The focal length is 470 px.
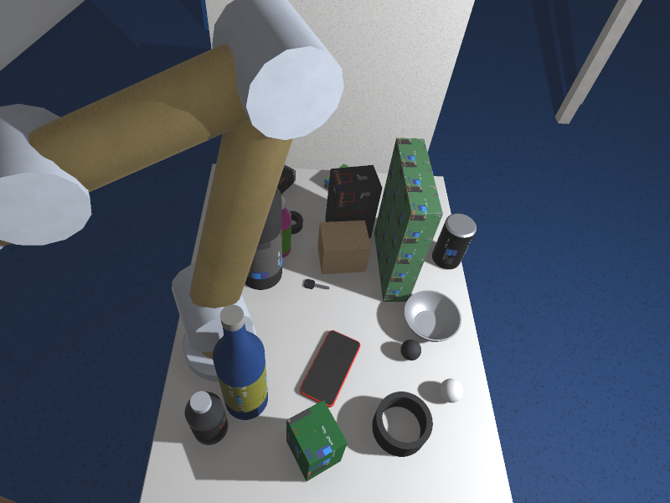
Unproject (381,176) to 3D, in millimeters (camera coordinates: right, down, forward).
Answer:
(121, -195, 1226)

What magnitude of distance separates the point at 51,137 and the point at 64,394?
158.6 cm

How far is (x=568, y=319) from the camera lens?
2118mm

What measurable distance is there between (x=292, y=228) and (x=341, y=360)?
329 mm

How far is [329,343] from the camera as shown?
916 mm

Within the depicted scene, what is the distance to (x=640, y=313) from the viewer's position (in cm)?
217.1

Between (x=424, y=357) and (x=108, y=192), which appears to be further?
(x=108, y=192)

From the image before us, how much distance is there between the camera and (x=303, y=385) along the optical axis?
33.90 inches

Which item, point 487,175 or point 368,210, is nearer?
point 368,210

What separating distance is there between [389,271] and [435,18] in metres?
0.64

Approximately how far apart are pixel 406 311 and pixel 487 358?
1.18m

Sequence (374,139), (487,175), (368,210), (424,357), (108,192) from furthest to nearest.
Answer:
(487,175)
(108,192)
(374,139)
(368,210)
(424,357)

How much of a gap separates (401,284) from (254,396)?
36.4 centimetres

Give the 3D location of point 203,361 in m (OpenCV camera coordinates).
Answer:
(-0.236, 0.197, 0.844)

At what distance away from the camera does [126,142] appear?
0.47 meters

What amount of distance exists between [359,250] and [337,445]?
1.309ft

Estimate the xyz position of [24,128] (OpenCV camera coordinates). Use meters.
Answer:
(-0.317, -0.125, 0.481)

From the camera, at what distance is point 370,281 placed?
1.02 metres

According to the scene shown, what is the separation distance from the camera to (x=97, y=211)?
2.27 m

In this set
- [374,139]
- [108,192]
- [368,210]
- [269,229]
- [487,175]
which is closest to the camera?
[269,229]

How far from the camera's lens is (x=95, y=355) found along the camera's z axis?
1832 millimetres

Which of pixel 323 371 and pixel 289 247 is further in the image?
pixel 289 247

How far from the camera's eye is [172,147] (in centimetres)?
48.8
